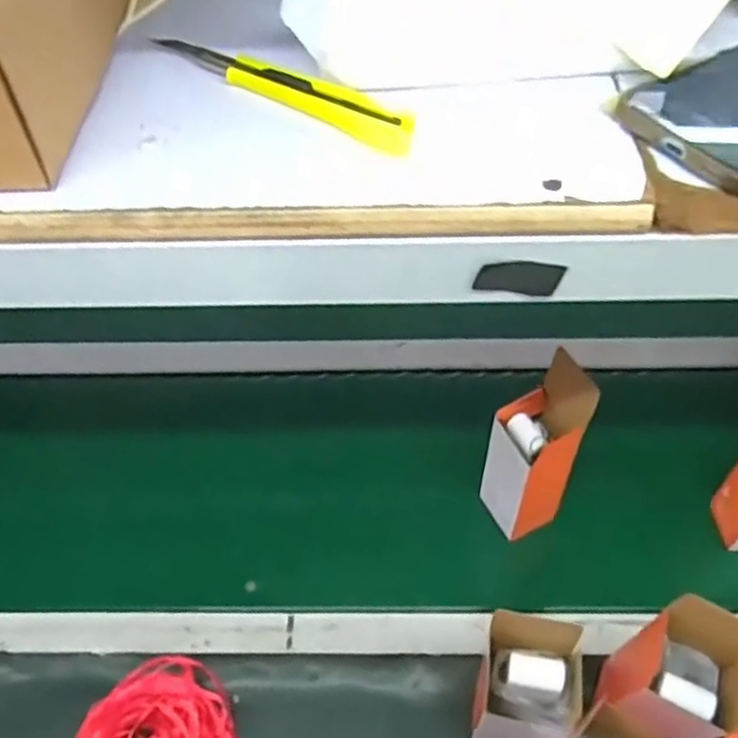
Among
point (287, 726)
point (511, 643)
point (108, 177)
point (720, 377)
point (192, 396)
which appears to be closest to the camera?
point (108, 177)

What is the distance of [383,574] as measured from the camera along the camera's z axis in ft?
3.30

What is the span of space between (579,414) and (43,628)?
0.59 m

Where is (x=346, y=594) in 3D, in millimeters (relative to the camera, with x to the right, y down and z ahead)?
(-31, 320, 1023)

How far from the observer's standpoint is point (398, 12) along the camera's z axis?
33.3 cm

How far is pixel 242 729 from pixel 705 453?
0.55 meters

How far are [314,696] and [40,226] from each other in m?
0.55

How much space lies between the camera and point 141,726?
66.8 cm

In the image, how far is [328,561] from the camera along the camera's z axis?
101.9 cm

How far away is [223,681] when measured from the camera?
0.71 metres

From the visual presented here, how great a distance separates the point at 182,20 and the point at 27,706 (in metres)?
0.64

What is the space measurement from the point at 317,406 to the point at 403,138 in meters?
0.67

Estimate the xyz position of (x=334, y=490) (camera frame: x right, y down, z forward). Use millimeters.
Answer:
(-49, 169, 1003)

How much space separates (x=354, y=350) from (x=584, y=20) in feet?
2.04

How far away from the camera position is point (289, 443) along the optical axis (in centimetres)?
99.9

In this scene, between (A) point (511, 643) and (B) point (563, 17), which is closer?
(B) point (563, 17)

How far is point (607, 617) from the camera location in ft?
2.43

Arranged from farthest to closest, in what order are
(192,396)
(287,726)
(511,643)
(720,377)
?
(192,396), (720,377), (287,726), (511,643)

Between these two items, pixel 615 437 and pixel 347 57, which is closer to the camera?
pixel 347 57

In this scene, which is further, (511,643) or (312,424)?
(312,424)

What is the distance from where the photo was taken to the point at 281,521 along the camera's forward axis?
40.85 inches

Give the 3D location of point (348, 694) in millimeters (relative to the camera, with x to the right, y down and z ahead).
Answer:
(-20, 316, 700)

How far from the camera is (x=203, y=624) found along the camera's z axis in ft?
2.50
